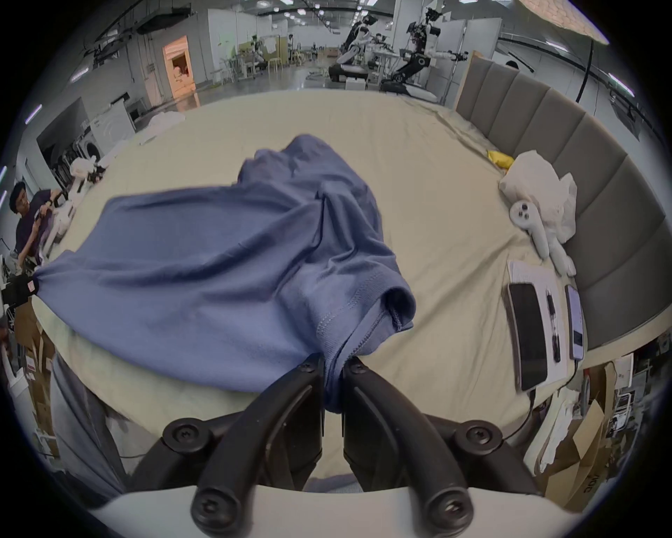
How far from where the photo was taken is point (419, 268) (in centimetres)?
22.4

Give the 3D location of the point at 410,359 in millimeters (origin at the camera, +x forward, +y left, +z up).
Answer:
(174, -73, -88)

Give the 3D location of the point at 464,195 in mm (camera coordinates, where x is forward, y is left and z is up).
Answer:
(307, -240, 139)

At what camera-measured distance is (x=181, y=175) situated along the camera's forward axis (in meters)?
0.298

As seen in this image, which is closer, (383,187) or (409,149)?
(383,187)

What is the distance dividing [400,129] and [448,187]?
0.243 m

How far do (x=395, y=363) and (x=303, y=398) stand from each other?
0.429ft

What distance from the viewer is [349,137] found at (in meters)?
0.373

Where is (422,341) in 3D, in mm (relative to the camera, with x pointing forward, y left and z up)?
(183, -89, -74)

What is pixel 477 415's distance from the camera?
142 mm

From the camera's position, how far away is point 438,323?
0.192m

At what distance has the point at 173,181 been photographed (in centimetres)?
28.7

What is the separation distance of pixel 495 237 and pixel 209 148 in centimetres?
61.9

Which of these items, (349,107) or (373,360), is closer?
(373,360)

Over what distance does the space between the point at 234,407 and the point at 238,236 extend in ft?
0.607

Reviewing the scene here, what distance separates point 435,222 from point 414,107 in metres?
0.651

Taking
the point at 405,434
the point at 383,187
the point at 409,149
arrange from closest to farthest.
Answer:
the point at 405,434 → the point at 383,187 → the point at 409,149

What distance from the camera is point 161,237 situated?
0.673 feet

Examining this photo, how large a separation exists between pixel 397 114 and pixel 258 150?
462 mm

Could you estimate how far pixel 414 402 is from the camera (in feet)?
0.502

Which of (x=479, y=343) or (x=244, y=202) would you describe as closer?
(x=479, y=343)

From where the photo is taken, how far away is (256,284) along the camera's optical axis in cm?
17.9

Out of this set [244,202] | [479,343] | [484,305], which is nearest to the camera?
[479,343]
